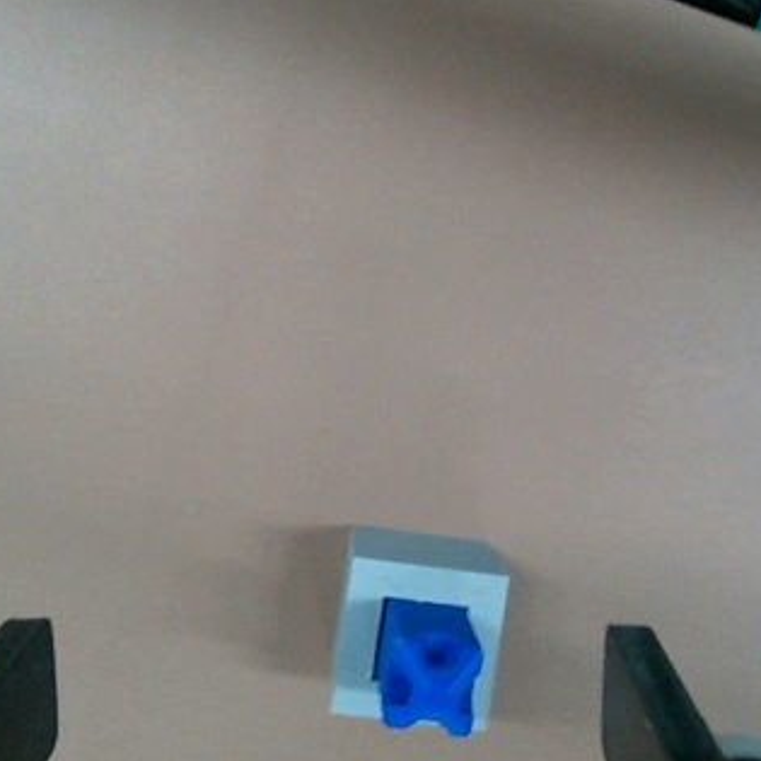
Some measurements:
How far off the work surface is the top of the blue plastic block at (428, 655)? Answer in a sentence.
It reaches 146 mm.
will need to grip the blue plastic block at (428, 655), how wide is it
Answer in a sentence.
It's about 51 mm across.
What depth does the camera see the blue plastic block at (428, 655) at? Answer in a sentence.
It's 469 mm away.
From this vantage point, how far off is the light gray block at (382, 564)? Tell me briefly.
Roughly 524 mm from the viewpoint.
